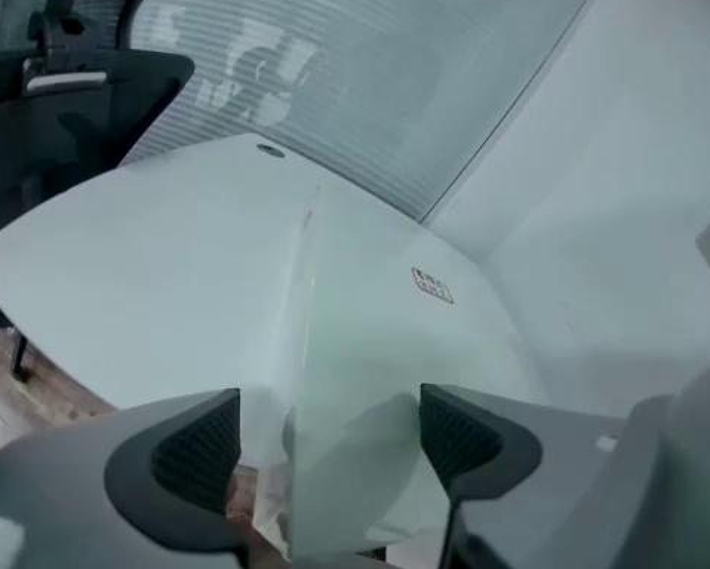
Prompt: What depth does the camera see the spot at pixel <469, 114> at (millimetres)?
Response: 476 mm

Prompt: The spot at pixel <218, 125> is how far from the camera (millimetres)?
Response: 455 mm

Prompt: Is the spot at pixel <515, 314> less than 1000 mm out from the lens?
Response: Yes

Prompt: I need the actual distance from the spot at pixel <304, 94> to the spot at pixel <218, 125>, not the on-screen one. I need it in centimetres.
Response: 24.3 cm

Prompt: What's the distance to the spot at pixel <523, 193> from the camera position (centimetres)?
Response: 59.4 cm

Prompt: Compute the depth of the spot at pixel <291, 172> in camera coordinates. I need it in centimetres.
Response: 41.2 cm

